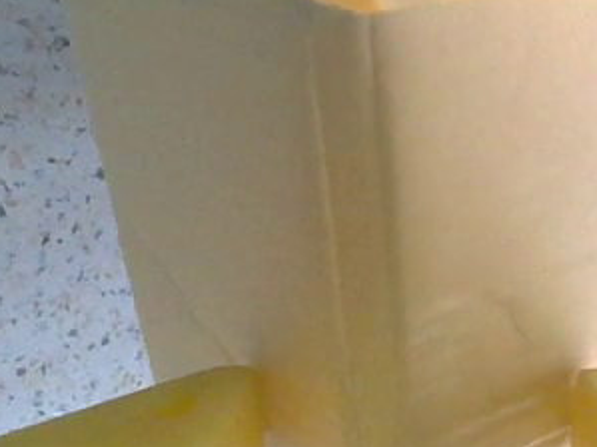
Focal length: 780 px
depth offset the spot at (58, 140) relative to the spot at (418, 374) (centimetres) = 12.1
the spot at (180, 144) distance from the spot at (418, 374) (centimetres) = 3.9
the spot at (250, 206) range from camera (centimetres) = 8.7
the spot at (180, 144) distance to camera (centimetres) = 9.6
